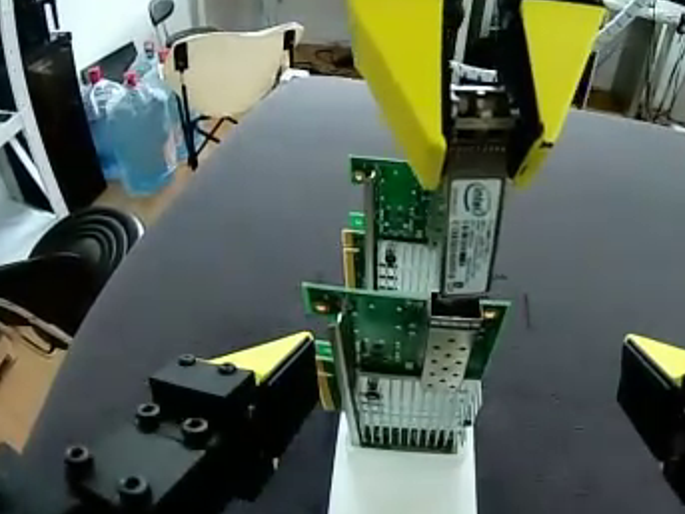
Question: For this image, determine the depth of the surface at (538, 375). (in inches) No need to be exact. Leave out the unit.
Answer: 10

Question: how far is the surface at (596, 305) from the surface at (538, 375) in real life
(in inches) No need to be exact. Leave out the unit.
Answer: 3

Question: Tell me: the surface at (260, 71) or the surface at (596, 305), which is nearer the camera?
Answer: surface at (596, 305)

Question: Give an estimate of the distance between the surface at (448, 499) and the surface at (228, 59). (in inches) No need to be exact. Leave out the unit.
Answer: 54

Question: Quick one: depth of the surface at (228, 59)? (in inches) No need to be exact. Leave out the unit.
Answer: 49

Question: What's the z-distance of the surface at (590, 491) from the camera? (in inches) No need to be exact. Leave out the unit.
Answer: 8

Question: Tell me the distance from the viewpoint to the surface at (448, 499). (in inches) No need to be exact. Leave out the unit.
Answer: 8

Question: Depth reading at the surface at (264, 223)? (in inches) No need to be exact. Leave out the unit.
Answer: 15

